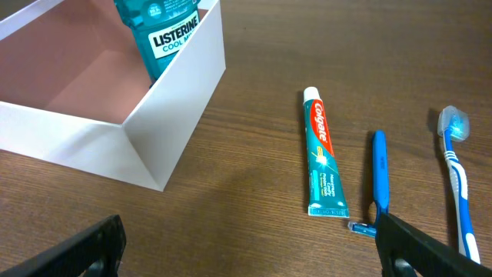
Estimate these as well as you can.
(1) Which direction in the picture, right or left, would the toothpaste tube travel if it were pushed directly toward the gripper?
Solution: Left
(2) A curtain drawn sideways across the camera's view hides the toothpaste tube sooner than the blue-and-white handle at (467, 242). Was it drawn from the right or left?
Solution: Left
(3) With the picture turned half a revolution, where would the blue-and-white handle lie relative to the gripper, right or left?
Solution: Left
